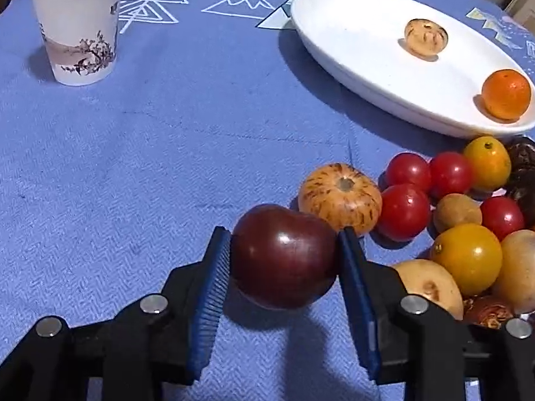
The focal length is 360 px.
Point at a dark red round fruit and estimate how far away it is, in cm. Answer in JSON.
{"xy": [281, 258], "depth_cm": 10.4}
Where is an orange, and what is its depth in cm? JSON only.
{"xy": [505, 95], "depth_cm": 25.4}
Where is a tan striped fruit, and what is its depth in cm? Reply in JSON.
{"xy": [425, 37], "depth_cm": 31.6}
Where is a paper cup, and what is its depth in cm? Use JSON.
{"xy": [76, 17], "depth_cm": 18.6}
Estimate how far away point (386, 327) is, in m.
0.070
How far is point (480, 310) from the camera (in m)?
0.132
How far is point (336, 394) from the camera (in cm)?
11.8
